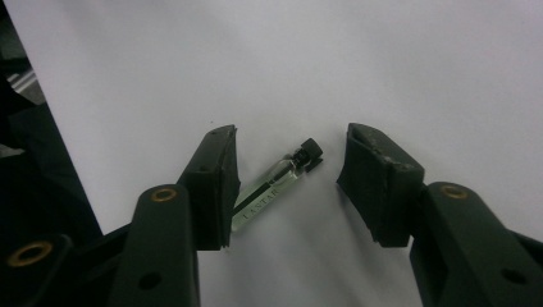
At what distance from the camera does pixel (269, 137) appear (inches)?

4.6

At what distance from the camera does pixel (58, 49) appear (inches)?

5.8

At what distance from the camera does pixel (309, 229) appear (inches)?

4.2

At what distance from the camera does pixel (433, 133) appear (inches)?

4.1

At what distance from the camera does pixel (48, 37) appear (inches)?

6.0

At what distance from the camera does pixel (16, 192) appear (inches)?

7.2

